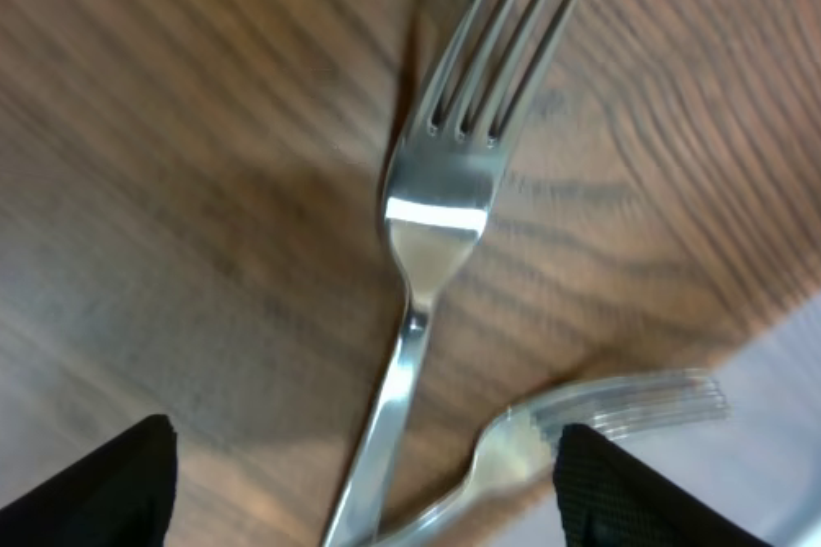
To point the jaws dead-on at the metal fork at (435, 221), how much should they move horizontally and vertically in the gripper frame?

right 0.6 inches / up 0.9 inches

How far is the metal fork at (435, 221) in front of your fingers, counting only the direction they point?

about 1.8 inches

